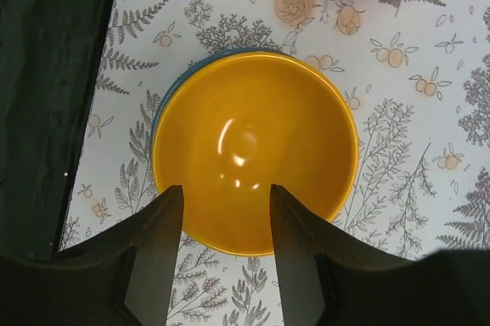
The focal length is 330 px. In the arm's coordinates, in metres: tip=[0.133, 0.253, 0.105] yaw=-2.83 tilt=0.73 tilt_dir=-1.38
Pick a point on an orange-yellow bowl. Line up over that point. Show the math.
Orange-yellow bowl: at (254, 141)
Going straight down, the gripper lands at: (215, 163)
Error right in the image ≈ 0.025 m
Error up in the image ≈ 0.014 m
Image right, in the arm's axes = (cos(yaw), sin(yaw)) = (cos(-2.83), sin(-2.83)) = (-0.952, -0.307)
Image up, in the arm's axes = (-sin(yaw), cos(yaw)) = (0.307, -0.952)
Move = error right × image right + error up × image up = 0.025 × (-0.952, -0.307) + 0.014 × (0.307, -0.952) = (-0.020, -0.021) m
New position = tip + move = (0.133, 0.253) + (-0.020, -0.021) = (0.113, 0.232) m
Length of the move = √((-0.020)² + (-0.021)²) = 0.029 m
Lined up before the move (within 0.02 m)? 0.029 ≥ 0.02, so no
